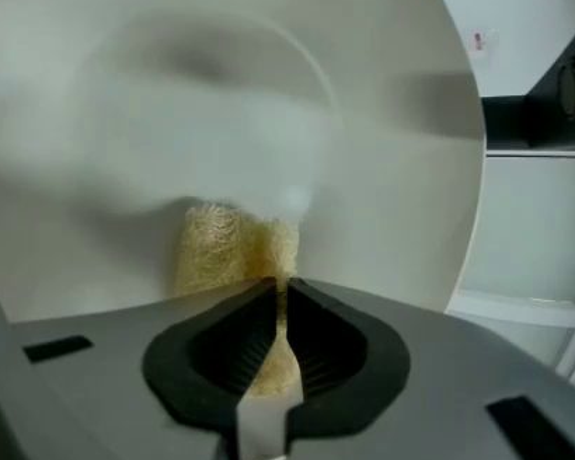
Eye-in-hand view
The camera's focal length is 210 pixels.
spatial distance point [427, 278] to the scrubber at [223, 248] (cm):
12.6
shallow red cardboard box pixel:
Not in this picture.
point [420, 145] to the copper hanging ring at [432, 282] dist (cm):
Can't see any copper hanging ring.
